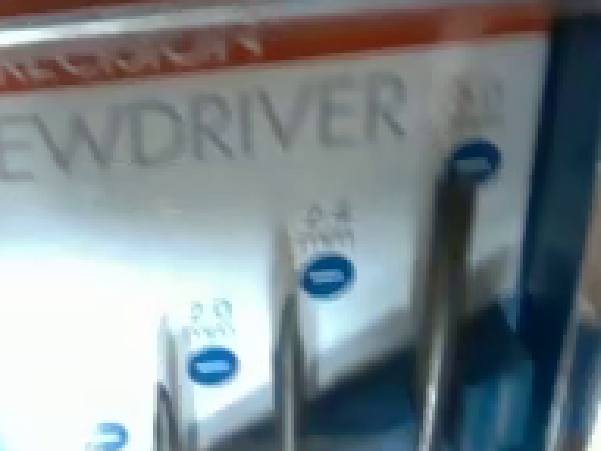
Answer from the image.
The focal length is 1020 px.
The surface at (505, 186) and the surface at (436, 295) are 0.4 inches apart.
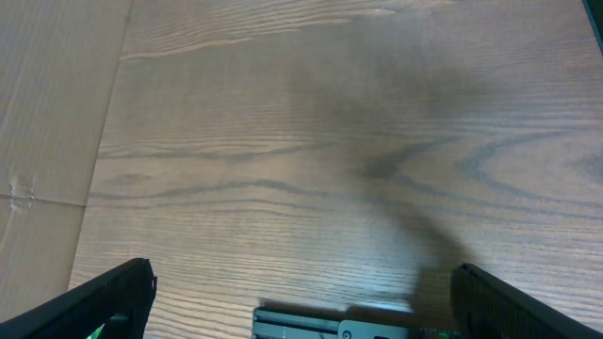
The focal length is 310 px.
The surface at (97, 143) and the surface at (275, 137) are 13.9 inches apart.
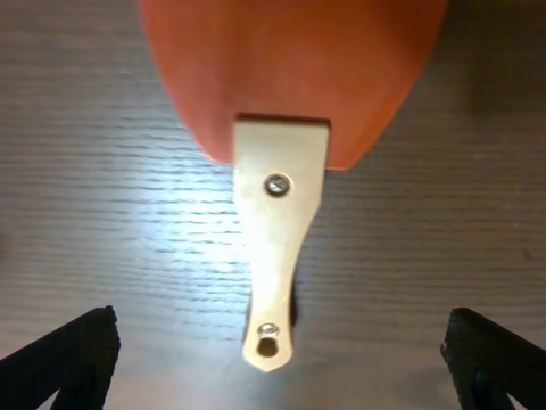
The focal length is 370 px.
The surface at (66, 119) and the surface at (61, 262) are 2.9 inches apart.
